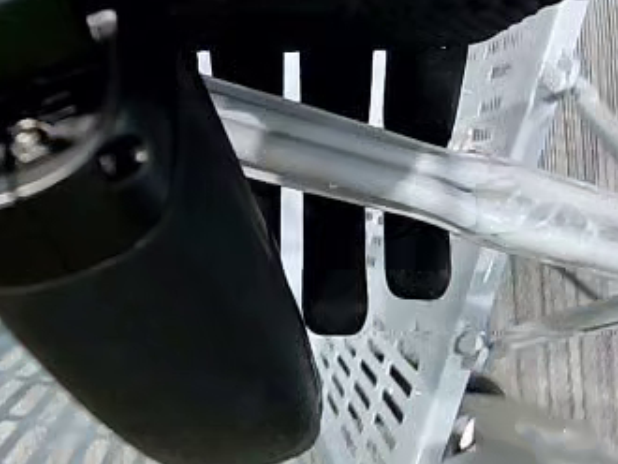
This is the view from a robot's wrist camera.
1. How much distance separates the camera from the surface at <259, 341> in inches? Leave out the unit.
3.3
2. Tell me the distance from the viewpoint to the surface at <568, 159>. I need it in inches. Leave out the unit.
23.5
3. Is the surface at <420, 444> less than 4 in from the camera?
No.
4. The surface at <102, 414> is it farther from camera than the surface at <592, 416>?
No.
5. What's the distance to the surface at <278, 296> from the camera position in inches? Leave out the unit.
3.4
6. distance from camera to the surface at <175, 247> in inches? Leave out the unit.
2.6
